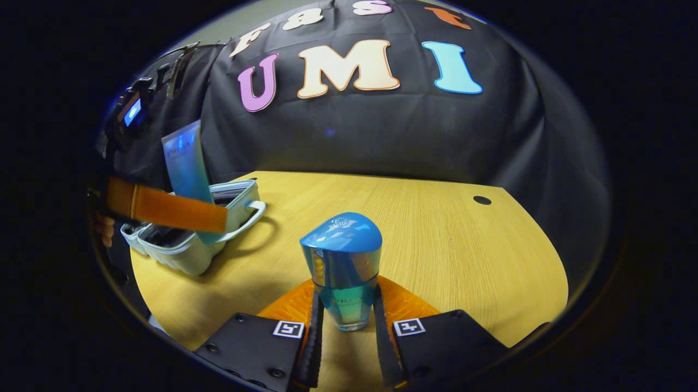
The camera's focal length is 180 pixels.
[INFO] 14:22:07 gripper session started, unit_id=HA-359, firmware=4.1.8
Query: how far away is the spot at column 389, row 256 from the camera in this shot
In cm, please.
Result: ~27.5 centimetres.
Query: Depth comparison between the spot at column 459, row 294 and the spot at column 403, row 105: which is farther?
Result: The spot at column 403, row 105.
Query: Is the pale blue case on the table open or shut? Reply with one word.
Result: Open
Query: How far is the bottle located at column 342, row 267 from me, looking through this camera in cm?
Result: ~8.7 centimetres.
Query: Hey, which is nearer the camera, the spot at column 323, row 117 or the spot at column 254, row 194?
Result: The spot at column 254, row 194.
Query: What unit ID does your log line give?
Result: HA-359
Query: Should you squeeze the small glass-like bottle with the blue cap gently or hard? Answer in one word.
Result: Gently
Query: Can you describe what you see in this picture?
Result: A fisheye view shows my gripper at a blue-capped bottle on a wooden table, with a pale blue case and a blue tube to the left and colourful letters on a black cloth behind.
